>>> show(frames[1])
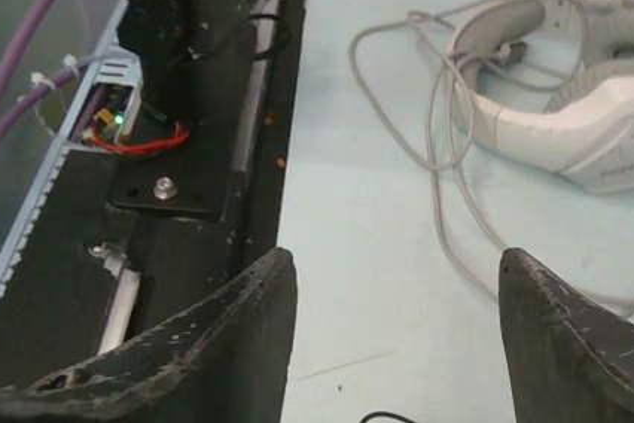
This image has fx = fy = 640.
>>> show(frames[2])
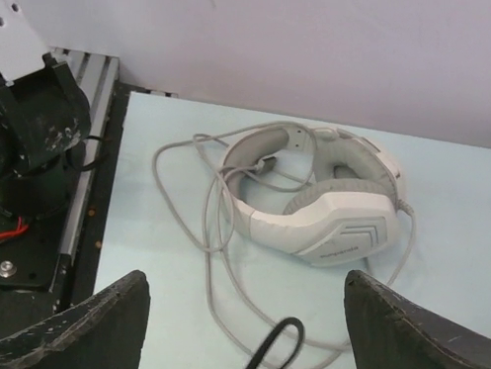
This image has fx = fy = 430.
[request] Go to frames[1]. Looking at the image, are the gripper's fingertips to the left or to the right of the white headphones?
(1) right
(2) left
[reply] 2
